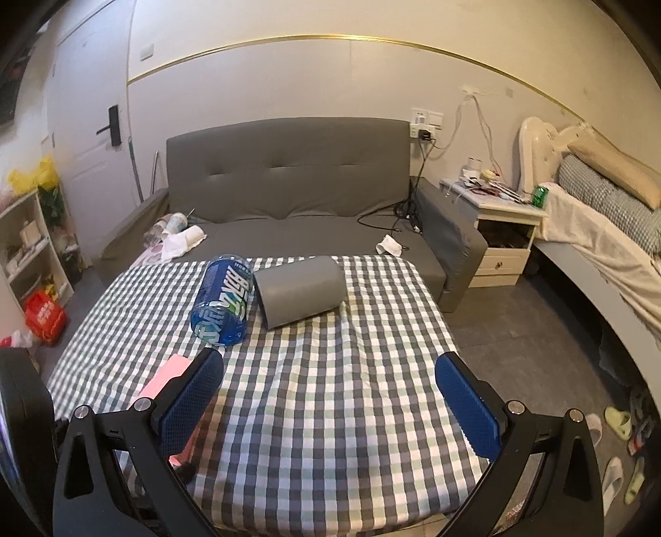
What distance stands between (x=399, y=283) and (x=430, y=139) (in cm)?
97.0

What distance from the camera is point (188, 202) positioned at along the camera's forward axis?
106.5 centimetres

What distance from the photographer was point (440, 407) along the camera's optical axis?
21.8cm

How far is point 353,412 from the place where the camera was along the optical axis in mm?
219

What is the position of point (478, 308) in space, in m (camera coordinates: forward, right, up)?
(1.075, 0.710, -0.147)

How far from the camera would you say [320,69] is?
0.877 metres

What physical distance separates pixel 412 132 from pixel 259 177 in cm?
75.5

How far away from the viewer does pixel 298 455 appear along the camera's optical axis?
0.603 ft

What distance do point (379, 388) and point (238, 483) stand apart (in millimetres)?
169

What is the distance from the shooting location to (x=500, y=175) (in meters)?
1.172

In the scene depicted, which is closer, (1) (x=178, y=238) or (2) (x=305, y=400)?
(2) (x=305, y=400)

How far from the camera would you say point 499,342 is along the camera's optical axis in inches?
35.53

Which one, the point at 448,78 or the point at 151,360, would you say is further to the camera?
the point at 448,78

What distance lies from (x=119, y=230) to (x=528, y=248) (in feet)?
6.403

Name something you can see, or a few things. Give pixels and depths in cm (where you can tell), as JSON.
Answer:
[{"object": "nightstand", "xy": [504, 231], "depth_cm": 123.2}, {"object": "cloth", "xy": [331, 393], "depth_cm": 23.9}, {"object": "pink cup", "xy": [165, 374]}, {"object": "grey sofa", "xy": [289, 198], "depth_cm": 109.2}]

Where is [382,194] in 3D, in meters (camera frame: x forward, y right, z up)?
(1.101, 0.237, 0.379)

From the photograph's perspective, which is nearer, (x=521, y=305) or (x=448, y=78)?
(x=448, y=78)

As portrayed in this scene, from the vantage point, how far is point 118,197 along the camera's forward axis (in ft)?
3.679
